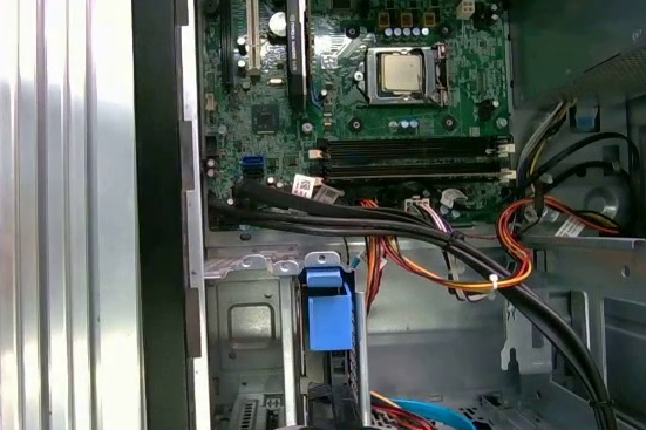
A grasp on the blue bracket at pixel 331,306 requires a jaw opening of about 2.2 centimeters.
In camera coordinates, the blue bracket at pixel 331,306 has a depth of 22.4 centimeters.
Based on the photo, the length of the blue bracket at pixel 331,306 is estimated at 4.0 centimeters.
